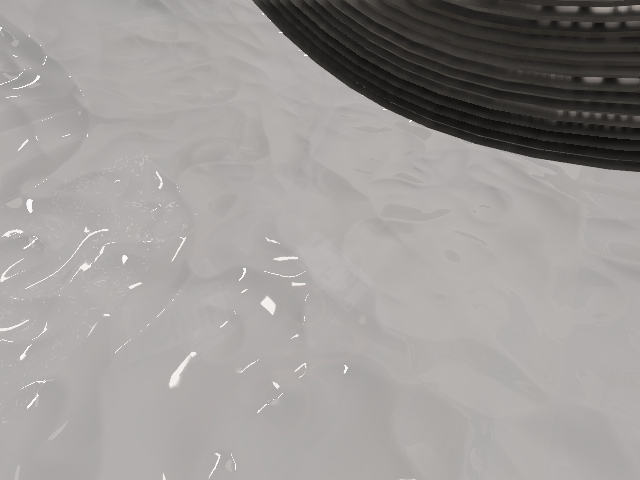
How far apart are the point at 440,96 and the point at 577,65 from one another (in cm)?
4.9

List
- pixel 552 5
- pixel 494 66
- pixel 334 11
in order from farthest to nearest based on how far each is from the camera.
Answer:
pixel 334 11 → pixel 494 66 → pixel 552 5

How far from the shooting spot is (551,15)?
0.09 meters

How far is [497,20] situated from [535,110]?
0.04m

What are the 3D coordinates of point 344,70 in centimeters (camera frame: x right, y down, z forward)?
(1.3, -9.2, 15.3)

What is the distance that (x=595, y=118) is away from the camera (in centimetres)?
10.6

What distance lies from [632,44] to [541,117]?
1.14 inches

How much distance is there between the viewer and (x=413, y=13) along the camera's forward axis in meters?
0.12

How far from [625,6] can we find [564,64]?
0.02 m

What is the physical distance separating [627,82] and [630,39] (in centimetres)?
1.3

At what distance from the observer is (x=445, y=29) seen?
117 millimetres

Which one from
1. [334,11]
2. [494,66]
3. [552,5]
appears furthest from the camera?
[334,11]

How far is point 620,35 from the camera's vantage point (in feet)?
0.30

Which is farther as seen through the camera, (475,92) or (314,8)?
(314,8)

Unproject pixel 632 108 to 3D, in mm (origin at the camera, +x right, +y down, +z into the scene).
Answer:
(110, -46, 99)

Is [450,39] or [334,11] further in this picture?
[334,11]

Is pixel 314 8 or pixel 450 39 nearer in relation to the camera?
pixel 450 39

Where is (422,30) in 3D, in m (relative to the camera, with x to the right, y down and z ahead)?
(0.044, -0.090, 0.121)

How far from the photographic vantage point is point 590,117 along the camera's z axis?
107mm

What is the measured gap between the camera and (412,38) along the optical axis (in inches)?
4.88

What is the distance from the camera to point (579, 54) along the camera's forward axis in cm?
9.8

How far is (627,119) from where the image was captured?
3.99 inches

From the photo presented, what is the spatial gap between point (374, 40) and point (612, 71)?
0.301ft
